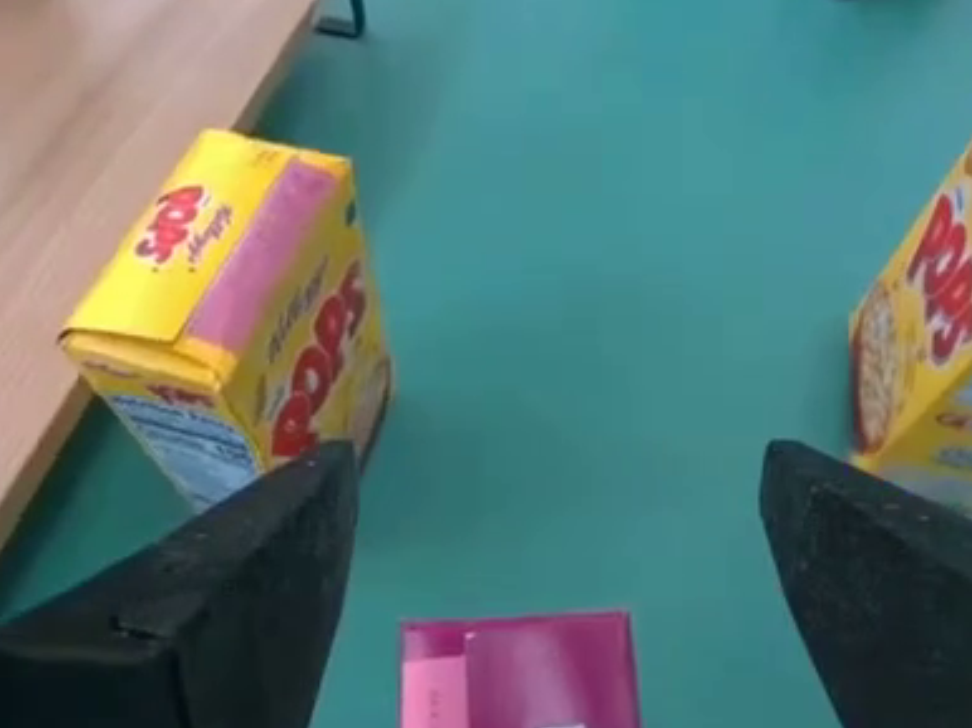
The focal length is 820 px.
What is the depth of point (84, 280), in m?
0.281
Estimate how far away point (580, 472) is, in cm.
29.0
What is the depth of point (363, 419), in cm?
27.1
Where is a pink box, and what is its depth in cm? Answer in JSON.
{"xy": [519, 699], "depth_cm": 13.7}
